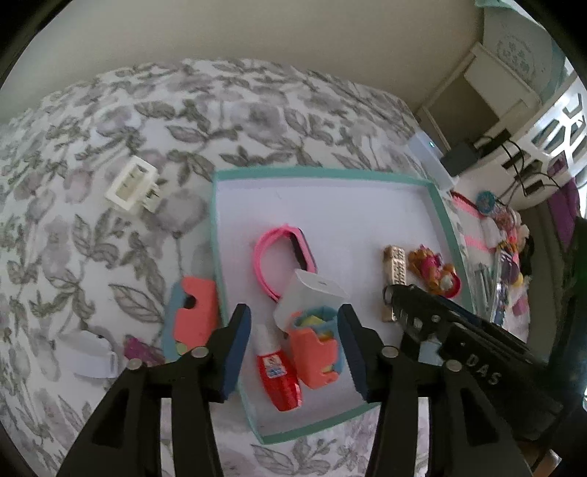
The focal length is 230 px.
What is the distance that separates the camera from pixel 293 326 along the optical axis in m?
0.146

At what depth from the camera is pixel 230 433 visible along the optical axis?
0.473 ft

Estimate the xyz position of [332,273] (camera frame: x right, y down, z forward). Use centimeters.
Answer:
(3.8, 2.0, 21.4)

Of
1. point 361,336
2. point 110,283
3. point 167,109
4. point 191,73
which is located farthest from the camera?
point 191,73

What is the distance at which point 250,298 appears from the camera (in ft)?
0.611

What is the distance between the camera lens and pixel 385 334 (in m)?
0.208

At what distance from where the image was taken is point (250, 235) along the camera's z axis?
20.3 centimetres

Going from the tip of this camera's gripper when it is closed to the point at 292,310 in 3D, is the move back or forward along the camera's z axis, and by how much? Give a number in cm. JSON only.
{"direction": "forward", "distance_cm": 2.3}

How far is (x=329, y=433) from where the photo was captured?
0.164m

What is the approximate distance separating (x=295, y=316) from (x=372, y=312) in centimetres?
10.1

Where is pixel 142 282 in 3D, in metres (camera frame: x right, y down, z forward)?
(-0.132, 0.027, 0.166)

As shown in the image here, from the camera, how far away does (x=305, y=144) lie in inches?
10.29

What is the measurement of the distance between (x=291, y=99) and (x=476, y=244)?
0.432m

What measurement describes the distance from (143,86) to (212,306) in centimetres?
36.4

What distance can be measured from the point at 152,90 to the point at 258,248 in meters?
0.316

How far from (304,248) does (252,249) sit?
0.047 meters

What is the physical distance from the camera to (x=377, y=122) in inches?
12.93

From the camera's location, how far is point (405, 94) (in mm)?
417

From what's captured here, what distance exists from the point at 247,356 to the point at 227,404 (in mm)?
49

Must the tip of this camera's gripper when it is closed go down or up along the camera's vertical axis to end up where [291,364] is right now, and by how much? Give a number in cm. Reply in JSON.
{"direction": "down", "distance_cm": 5.3}

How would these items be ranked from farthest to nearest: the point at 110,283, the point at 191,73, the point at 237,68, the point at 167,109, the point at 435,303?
the point at 237,68, the point at 191,73, the point at 167,109, the point at 110,283, the point at 435,303

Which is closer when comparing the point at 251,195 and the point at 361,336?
the point at 361,336

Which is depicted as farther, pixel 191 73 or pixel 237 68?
pixel 237 68

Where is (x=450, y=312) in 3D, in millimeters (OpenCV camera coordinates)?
(104, 40, 118)

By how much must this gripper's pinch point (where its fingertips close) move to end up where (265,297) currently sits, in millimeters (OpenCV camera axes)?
(-23, 4, 59)

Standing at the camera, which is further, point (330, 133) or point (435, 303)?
point (330, 133)

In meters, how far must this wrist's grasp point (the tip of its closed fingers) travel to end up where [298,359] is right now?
0.044
